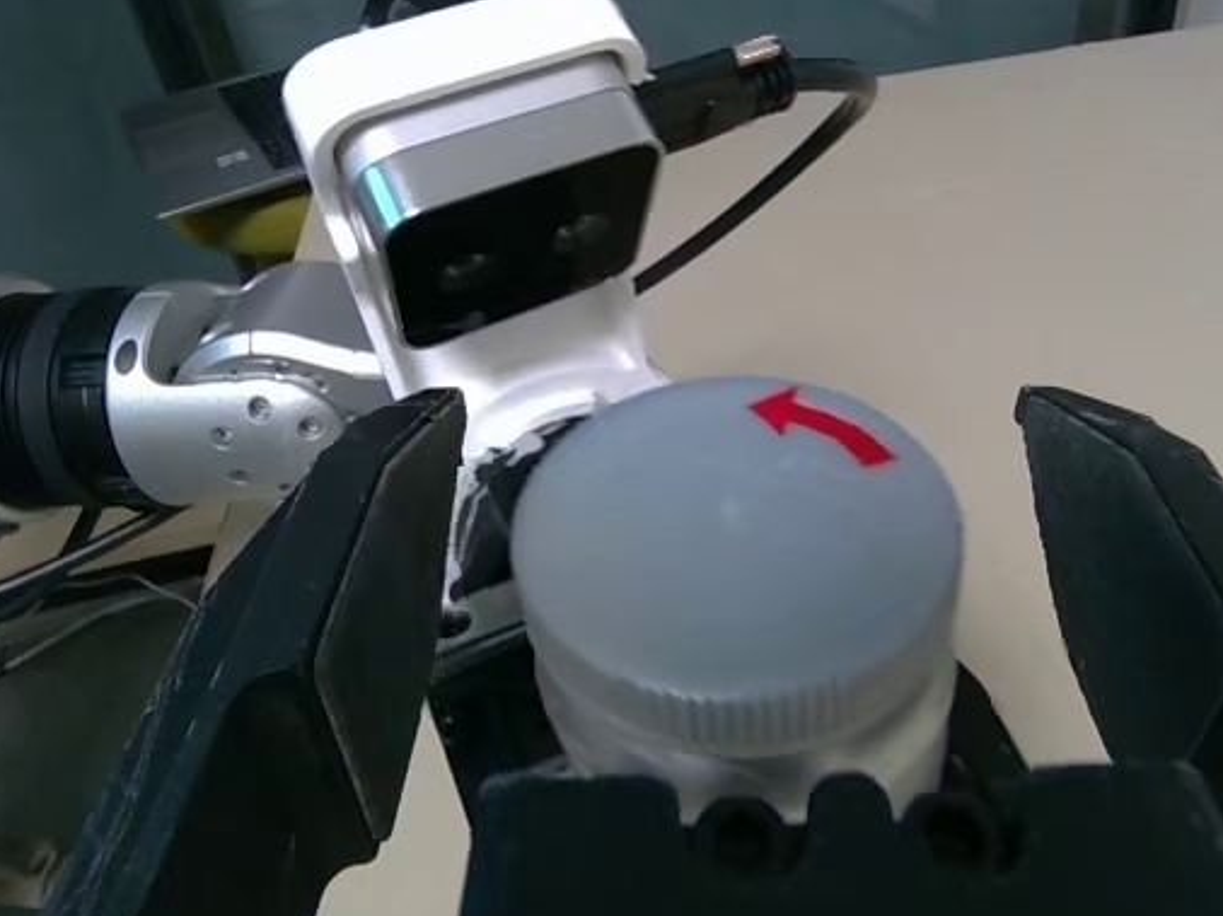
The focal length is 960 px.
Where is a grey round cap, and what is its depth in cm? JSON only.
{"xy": [774, 489], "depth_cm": 11.3}
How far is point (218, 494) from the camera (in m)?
0.23
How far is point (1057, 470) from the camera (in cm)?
11.3
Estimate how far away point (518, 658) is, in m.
0.15
